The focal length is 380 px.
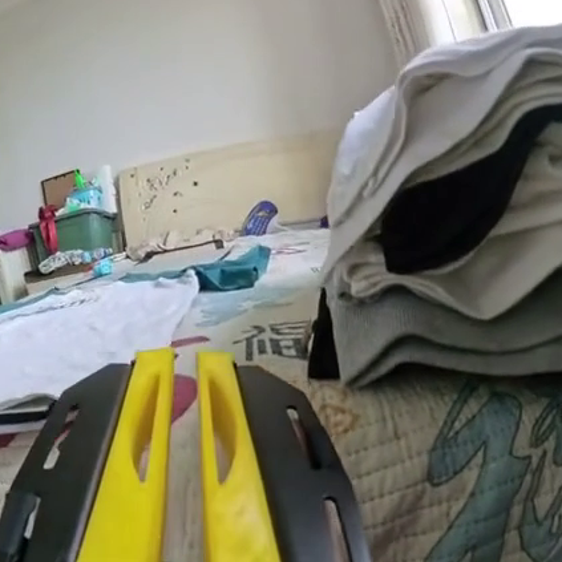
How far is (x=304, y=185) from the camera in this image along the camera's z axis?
2.909 metres

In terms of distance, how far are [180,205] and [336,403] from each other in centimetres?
282.0

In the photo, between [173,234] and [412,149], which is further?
[173,234]

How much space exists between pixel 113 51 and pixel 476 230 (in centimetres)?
347.7

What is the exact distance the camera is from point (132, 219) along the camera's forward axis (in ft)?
9.488

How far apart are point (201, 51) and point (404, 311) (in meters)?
3.193

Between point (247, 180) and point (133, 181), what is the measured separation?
91.6cm

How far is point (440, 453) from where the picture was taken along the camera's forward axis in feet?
0.768

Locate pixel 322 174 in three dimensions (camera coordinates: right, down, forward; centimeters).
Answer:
(33.1, -80.6, 290.8)

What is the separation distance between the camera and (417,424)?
25.3 cm

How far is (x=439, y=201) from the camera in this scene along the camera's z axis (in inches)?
9.80

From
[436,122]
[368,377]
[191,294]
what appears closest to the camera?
[436,122]

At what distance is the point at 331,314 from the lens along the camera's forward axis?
0.342m

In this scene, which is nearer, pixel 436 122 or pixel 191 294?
pixel 436 122

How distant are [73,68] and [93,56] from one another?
205 mm

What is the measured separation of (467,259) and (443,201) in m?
0.052

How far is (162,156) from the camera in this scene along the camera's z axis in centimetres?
289.2

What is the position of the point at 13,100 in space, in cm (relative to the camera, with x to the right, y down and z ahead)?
(-228.2, -182.7, 274.7)

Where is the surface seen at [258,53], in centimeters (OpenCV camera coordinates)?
(-8.0, -179.9, 279.0)

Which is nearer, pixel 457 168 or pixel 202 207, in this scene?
pixel 457 168

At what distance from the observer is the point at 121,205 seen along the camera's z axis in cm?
288.6

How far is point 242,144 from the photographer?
2887 mm

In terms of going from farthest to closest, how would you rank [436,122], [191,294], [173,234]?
[173,234]
[191,294]
[436,122]
